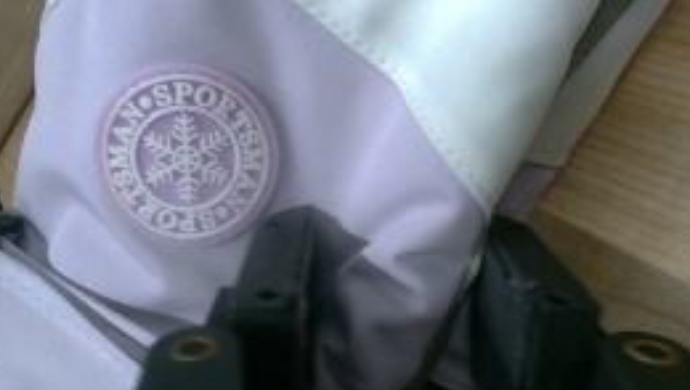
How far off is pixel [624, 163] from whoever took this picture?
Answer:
Around 11.1 cm
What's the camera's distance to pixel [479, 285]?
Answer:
Around 8.9 cm
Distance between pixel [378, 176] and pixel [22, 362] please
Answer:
Around 7.3 cm
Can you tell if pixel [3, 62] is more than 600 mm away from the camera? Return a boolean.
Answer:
False
